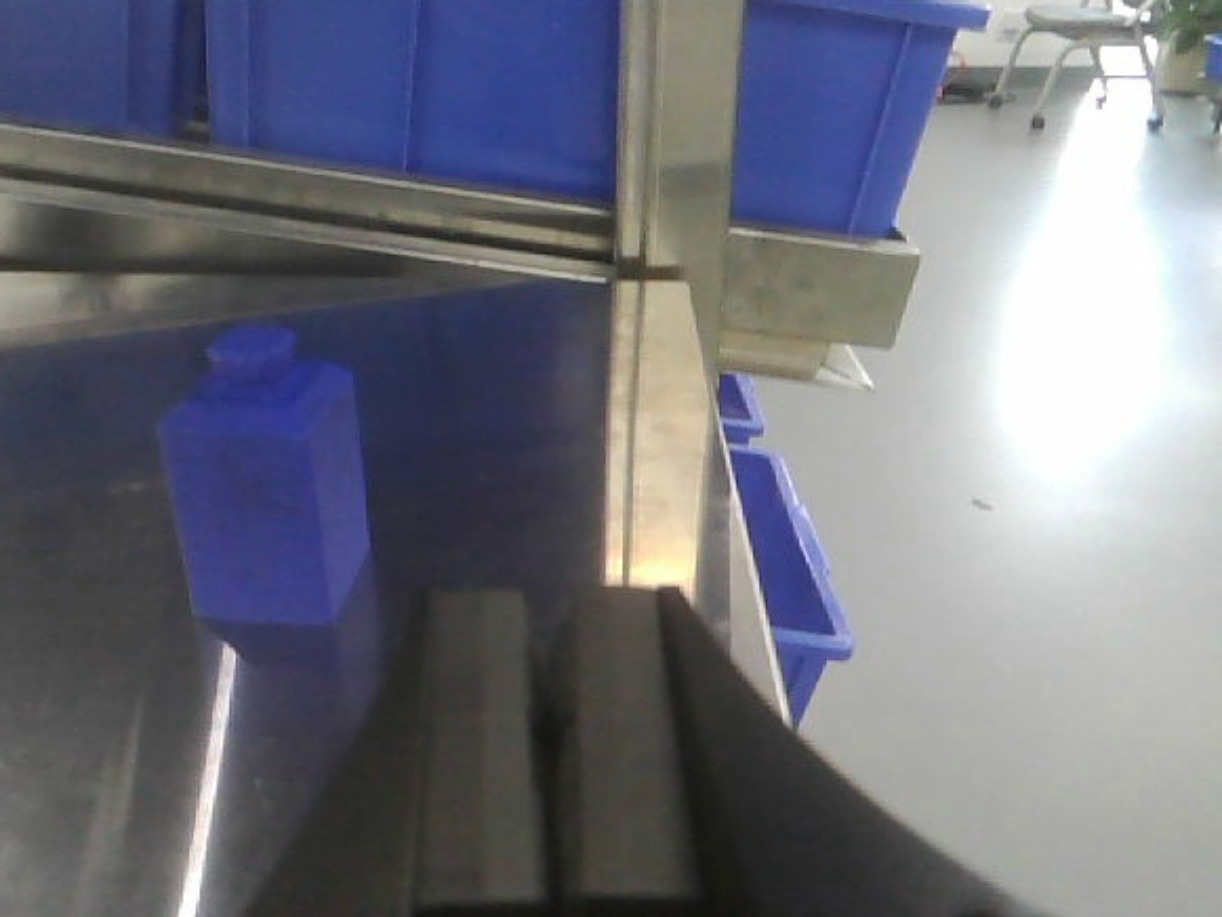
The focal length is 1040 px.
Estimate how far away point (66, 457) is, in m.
0.415
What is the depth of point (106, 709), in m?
0.292
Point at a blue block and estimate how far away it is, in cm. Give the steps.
Position in the image: (261, 449)
Edge pixels: (249, 326), (278, 621)
Size in pixels = √((278 - 249)² + (621 - 326)²) = 296 px
Physical size ≈ 9.1 cm
Depth = focal length × physical size / size in pixels = 1040 × 9.1 / 296 = 32.0 cm
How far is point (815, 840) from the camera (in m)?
0.072
